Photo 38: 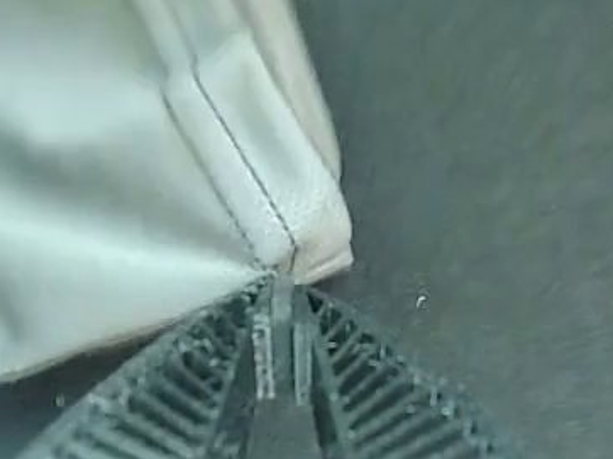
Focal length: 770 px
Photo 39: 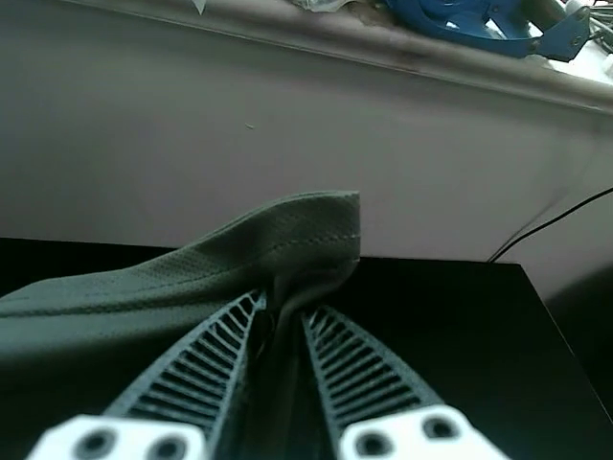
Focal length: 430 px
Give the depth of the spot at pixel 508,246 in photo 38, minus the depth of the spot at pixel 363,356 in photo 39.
3.3 in

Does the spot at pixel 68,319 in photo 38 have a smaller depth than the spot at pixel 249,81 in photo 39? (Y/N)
Y

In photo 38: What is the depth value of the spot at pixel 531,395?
7.6 in

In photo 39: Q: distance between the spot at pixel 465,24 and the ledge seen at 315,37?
4.1 in

